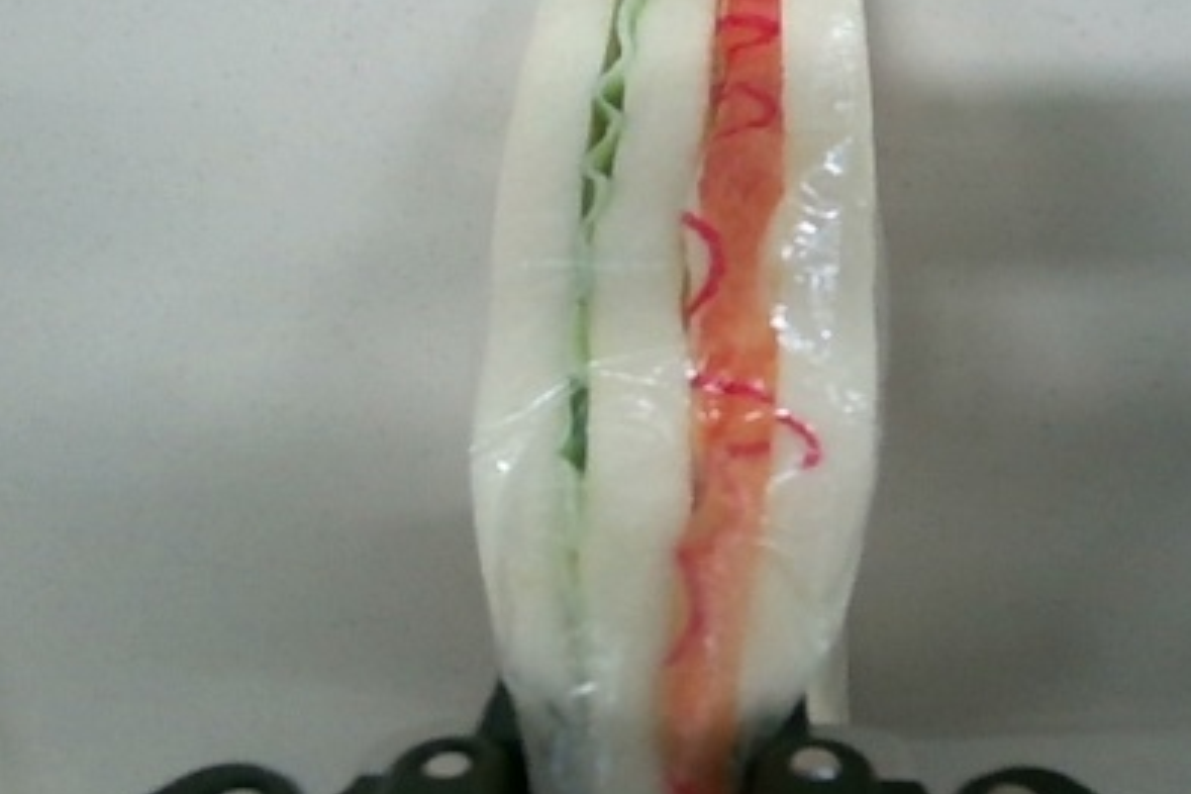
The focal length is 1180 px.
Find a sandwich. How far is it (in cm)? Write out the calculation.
Location: (680, 431)
Opposite edges: (474, 427), (880, 427)
Span in the image = 880 − 474 = 406 px
Physical span ≈ 4.5 cm
Depth = focal length × physical span ÷ span in the image = 1180 × 4.5 ÷ 406 = 13.1 cm
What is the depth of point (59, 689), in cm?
23.7
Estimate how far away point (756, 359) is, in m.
0.13
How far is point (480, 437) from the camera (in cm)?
13.0
